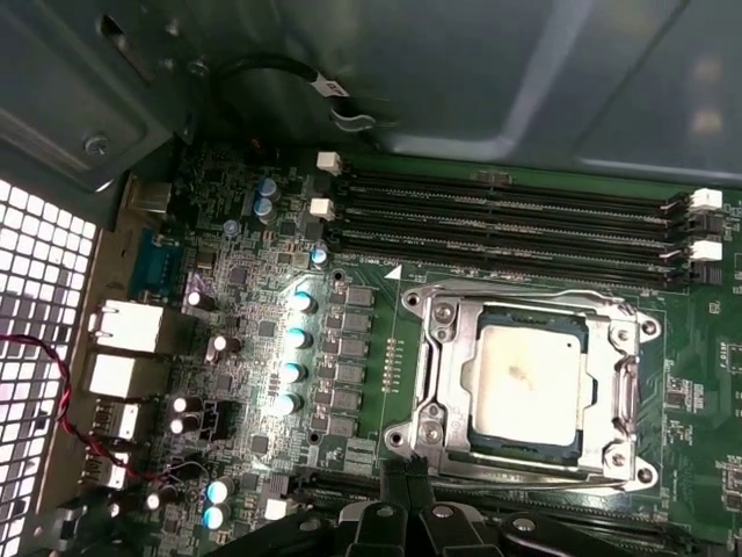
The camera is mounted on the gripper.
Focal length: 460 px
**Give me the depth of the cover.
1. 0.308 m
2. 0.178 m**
2

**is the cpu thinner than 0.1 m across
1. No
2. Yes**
2

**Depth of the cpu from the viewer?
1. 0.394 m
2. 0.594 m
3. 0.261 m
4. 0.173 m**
4

